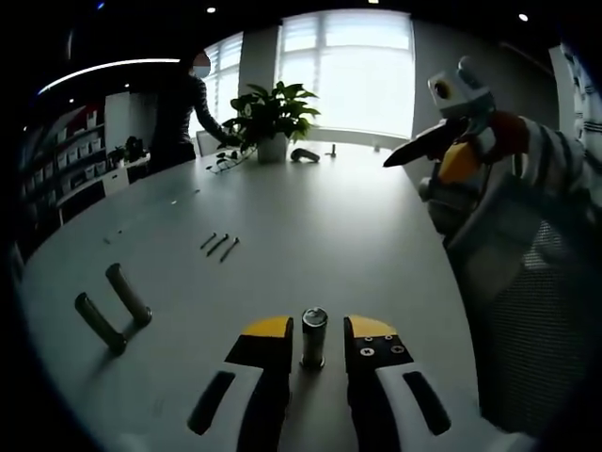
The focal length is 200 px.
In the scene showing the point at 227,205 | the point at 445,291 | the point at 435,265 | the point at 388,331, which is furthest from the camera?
the point at 227,205

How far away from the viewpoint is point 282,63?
1968 millimetres

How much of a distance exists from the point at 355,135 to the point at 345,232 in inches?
87.60

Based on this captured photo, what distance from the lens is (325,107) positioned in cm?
212.8

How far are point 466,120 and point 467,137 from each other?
0.073 m

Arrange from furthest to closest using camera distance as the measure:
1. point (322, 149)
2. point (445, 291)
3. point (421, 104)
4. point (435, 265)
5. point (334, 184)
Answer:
point (421, 104) > point (322, 149) > point (334, 184) > point (435, 265) > point (445, 291)

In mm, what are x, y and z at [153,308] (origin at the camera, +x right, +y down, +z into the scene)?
(-171, 82, 147)

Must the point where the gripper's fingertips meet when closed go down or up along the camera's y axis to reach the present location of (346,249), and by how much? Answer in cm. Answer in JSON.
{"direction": "up", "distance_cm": 3.4}

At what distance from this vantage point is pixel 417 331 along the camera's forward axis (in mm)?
150

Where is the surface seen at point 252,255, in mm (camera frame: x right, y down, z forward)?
(-79, 31, 242)

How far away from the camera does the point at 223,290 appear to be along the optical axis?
187mm

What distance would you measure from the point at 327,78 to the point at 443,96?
2445mm

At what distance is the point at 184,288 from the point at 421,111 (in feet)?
8.157

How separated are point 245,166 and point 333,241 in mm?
603

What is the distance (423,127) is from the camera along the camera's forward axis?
1804mm

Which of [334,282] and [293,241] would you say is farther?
[293,241]

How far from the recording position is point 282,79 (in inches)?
82.37

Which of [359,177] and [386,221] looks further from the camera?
[359,177]

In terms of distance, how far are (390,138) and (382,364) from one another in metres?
2.426

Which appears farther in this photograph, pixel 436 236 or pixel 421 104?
pixel 421 104

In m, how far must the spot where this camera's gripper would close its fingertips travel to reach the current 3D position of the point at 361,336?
0.035

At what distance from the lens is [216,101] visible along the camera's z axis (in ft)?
8.370

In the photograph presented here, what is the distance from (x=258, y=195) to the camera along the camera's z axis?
433 mm

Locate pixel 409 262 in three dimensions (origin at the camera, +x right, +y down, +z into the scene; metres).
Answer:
(0.124, 0.041, 0.241)

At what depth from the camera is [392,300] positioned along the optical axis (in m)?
0.185

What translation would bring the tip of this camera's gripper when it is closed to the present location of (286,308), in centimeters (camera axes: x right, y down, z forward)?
(-3.1, 1.4, 6.0)

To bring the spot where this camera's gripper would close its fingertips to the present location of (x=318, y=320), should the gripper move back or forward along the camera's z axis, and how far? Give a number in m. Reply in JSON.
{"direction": "back", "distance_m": 0.020}
